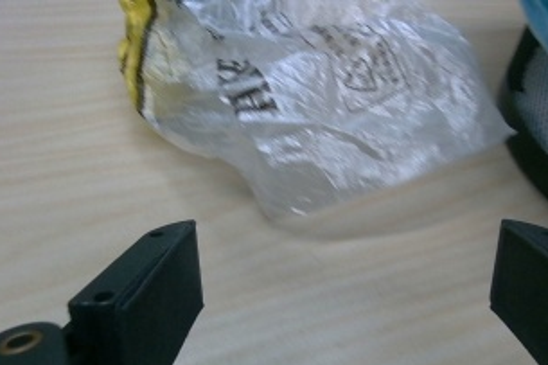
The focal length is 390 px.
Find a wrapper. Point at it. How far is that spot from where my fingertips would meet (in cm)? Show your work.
Where the fingertips would meet: pixel (351, 242), depth: about 11.4 cm
Wrapper: pixel (315, 90), depth: about 16.1 cm
Forward = object depth - fingertip depth = 16.1 - 11.4 = 4.7 cm
Right of the fingertips: about -1.1 cm
Down from the fingertips: about -5.9 cm
Distance = sqrt(forward^2 + right^2 + down^2) = sqrt(4.7^2 + (-1.1)^2 + (-5.9)^2) = 7.6 cm
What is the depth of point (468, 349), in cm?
14.7
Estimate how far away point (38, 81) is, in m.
0.213
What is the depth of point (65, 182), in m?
0.176
